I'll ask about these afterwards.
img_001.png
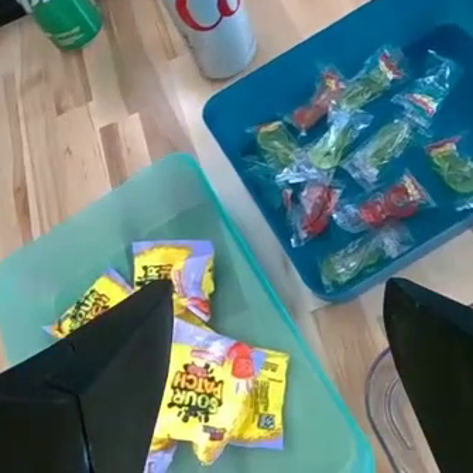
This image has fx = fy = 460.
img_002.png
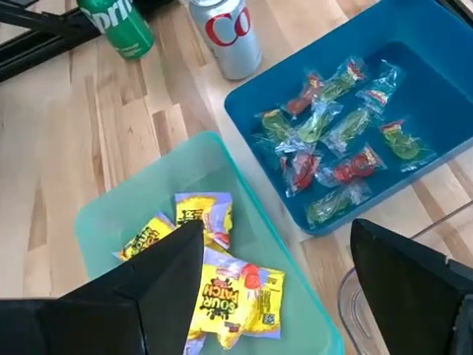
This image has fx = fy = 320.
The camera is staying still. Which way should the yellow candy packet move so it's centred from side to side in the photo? Right
